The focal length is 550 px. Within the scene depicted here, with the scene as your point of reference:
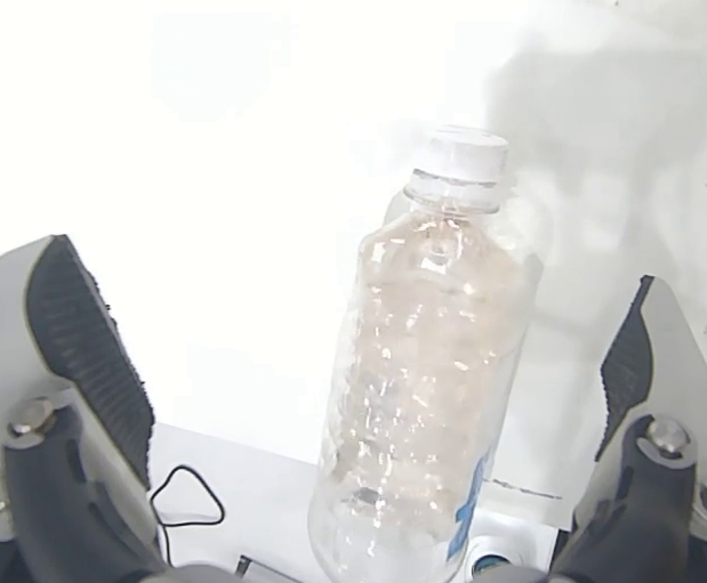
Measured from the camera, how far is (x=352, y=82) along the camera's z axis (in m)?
0.201

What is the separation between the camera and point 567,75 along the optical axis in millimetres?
181

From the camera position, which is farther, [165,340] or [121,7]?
[165,340]

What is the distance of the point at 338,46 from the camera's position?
19.6 cm

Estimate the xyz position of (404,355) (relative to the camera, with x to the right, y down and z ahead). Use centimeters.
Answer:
(1.7, 2.1, 18.2)

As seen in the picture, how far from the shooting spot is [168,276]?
0.259 metres

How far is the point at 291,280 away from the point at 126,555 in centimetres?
17.7

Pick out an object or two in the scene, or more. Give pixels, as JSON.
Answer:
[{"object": "clear bottle", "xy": [427, 389]}]

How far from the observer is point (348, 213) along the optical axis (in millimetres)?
223

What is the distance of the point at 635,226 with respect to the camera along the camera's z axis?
0.642ft

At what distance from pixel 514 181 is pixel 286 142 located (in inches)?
3.57

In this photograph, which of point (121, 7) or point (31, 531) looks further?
point (121, 7)

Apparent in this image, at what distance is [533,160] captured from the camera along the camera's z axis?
0.195 m

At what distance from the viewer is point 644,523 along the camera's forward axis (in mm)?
73

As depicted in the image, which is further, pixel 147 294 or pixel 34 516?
pixel 147 294

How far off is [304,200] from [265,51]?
2.35 inches

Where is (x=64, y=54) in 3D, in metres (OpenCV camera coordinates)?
(-0.124, -0.101, 0.226)

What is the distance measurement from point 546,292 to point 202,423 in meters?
0.187
